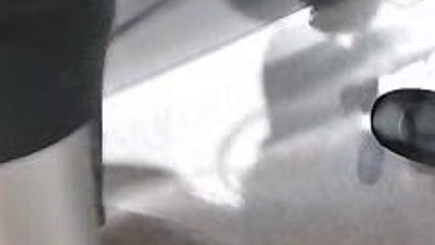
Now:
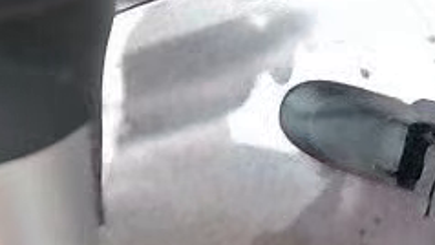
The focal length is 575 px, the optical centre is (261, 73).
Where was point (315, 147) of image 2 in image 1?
[404, 146]
